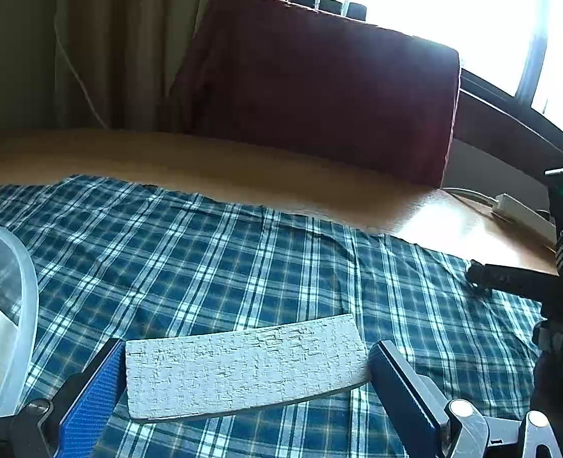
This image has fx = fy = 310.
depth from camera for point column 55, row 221 22.3 cm, roughly.
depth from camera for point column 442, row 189 47.5 cm, roughly.
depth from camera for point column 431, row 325 22.1 cm, roughly.
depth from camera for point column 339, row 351 10.6 cm, roughly.
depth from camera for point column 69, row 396 6.2 cm, roughly.
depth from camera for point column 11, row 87 41.5 cm, roughly.
